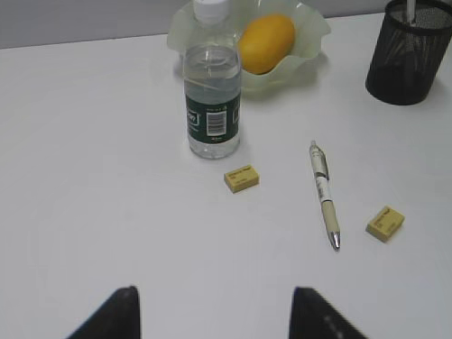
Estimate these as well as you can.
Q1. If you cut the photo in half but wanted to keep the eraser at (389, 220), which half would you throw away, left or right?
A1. left

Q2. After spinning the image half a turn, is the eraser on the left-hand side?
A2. yes

